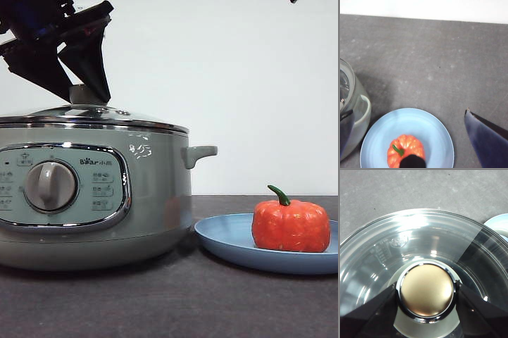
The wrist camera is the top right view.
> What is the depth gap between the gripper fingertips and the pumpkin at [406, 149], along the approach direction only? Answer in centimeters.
About 12.6 cm along the axis.
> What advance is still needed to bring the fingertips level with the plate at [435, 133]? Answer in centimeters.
19.2 cm ahead.
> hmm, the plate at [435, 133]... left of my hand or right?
For the plate at [435, 133], it's right.
